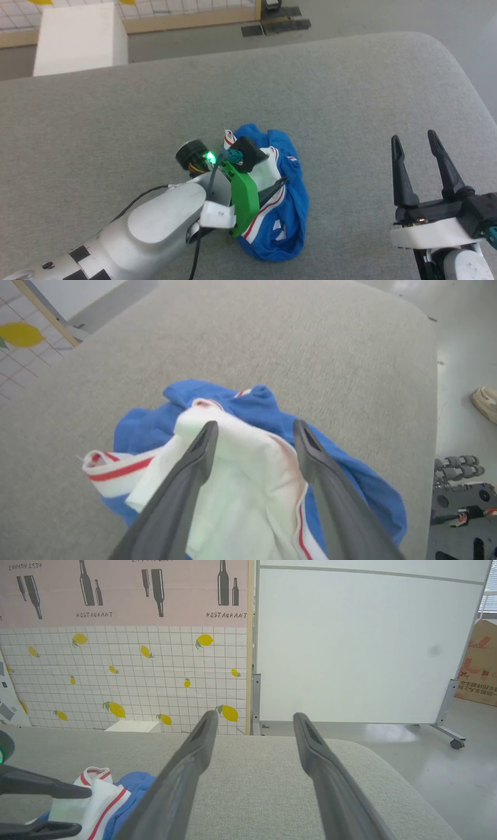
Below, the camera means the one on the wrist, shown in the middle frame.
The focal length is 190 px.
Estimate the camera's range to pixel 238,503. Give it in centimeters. Somewhere near 11.6cm.
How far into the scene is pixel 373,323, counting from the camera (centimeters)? 28.5cm, roughly.
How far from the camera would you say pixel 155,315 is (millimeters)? Somewhere near 273mm.
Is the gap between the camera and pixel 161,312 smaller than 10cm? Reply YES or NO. NO
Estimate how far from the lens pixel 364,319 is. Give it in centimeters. About 28.7cm.
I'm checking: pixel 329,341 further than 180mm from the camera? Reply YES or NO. YES
